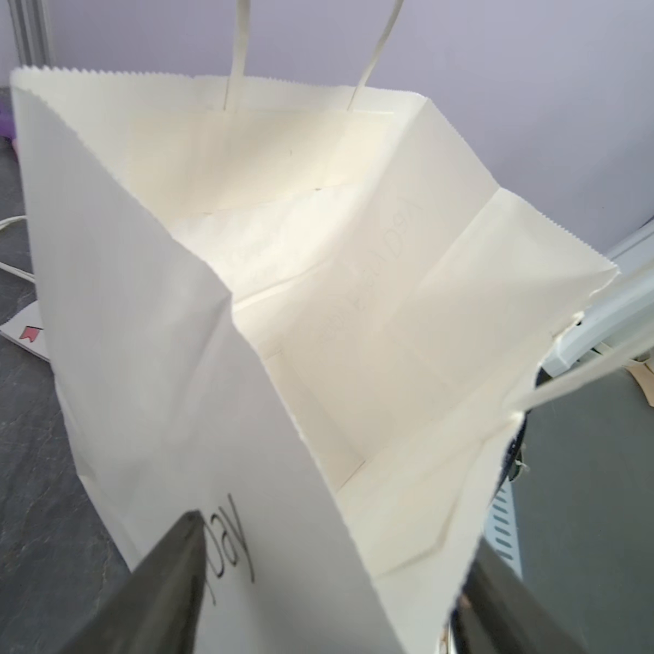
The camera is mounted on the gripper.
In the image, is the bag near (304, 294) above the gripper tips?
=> yes
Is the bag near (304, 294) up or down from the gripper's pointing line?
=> down
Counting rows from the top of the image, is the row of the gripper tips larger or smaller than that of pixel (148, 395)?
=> larger
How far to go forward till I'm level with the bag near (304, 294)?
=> 0.226 m
